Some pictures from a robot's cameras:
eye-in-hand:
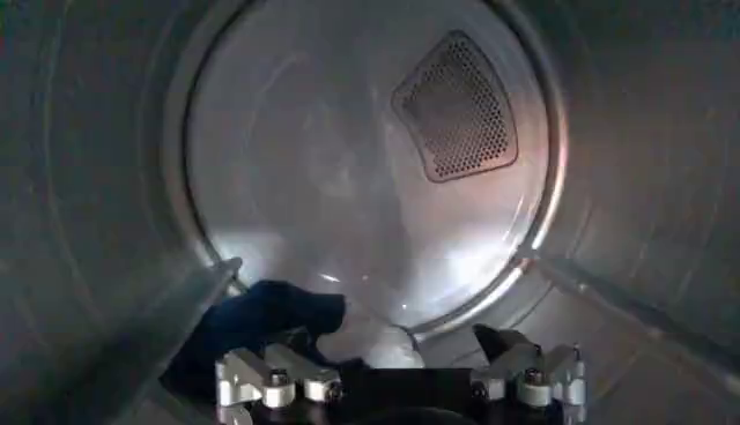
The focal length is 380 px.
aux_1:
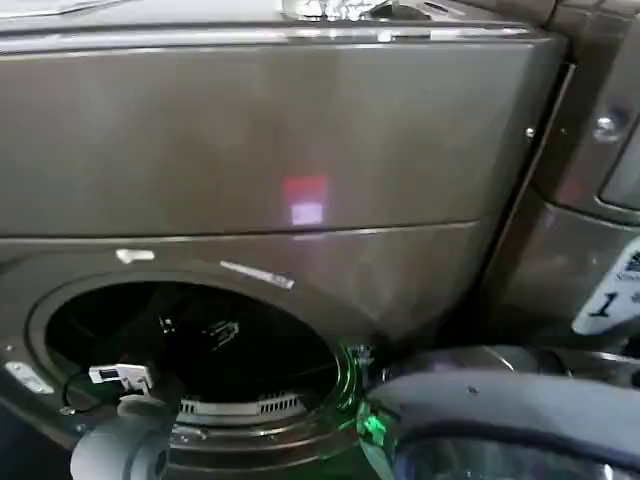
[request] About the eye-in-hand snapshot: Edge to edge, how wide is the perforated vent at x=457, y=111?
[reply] 0.013 m
